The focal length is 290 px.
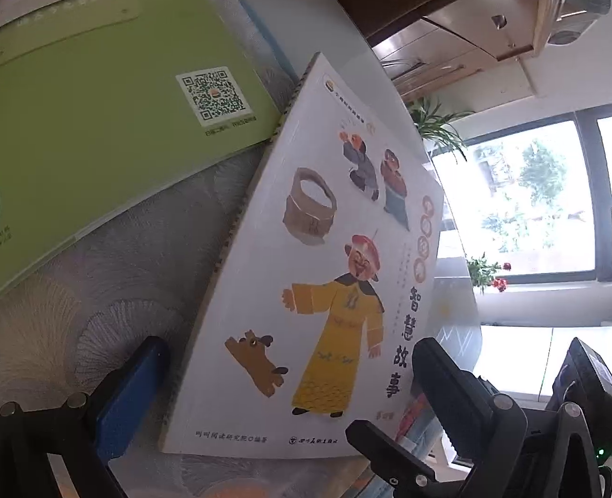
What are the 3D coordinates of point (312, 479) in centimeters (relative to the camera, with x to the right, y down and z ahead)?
(0.7, 16.4, 15.9)

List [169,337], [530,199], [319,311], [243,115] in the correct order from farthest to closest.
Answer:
1. [530,199]
2. [319,311]
3. [243,115]
4. [169,337]

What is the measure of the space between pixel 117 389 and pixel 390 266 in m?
0.197

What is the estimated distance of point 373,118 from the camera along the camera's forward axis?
0.225 meters

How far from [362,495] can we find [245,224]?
0.818 feet

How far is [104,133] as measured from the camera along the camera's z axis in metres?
0.096

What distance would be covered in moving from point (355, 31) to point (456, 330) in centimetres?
35.7

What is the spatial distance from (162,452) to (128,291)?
8.4cm

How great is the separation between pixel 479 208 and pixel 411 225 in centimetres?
152.6

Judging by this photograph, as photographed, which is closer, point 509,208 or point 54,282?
point 54,282

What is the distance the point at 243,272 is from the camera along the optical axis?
0.139 meters

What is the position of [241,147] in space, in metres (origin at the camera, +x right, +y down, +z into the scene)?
(-0.033, -0.052, 0.141)

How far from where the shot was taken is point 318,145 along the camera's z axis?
178 millimetres

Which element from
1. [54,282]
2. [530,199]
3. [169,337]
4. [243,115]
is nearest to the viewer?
[54,282]

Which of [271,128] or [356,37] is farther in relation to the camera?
[356,37]

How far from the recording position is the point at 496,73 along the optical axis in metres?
0.917

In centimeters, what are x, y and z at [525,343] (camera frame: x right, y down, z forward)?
(122.7, 51.0, 120.8)

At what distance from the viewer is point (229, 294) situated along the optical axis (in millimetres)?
134

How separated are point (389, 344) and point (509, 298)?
5.285 ft

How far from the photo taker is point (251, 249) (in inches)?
5.61

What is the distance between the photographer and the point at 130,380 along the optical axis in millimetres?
76

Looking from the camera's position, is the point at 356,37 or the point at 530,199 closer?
the point at 356,37

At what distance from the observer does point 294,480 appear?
15.0 cm
